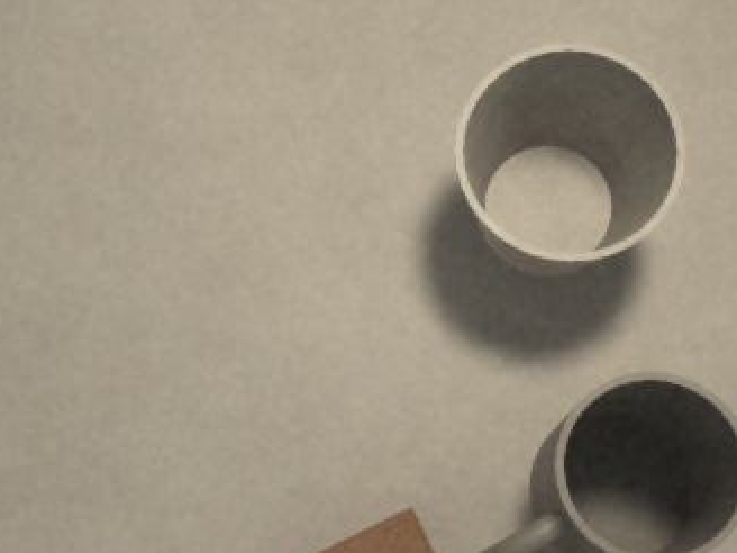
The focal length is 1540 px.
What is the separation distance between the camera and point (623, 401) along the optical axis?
0.620 m

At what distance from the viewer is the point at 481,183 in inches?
26.20

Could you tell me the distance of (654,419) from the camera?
64.5 centimetres

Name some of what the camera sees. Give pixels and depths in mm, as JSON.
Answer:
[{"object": "mug", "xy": [634, 479], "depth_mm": 656}, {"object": "cup", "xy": [567, 156], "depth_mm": 685}]

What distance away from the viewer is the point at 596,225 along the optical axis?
679 mm

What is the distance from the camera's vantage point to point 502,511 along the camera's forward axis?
659mm

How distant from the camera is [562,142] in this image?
681 mm

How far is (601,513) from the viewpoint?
65.4cm

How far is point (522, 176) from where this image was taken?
684mm
